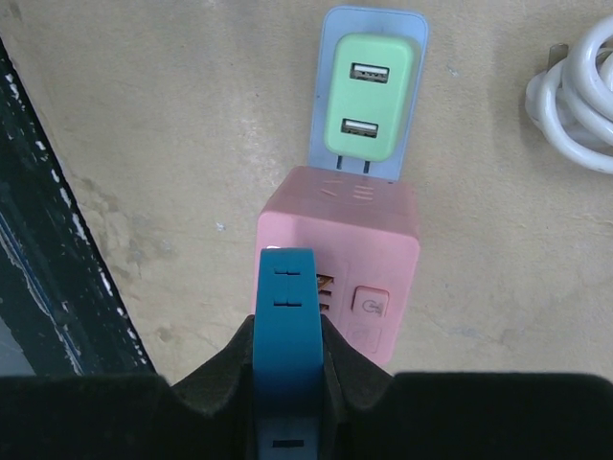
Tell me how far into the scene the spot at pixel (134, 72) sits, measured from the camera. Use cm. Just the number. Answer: 23
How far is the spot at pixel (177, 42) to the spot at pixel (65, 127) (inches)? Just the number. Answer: 4
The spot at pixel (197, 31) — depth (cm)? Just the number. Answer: 21
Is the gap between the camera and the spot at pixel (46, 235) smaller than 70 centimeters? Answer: Yes
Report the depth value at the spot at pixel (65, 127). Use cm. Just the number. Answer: 25
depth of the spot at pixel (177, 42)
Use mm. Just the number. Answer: 215
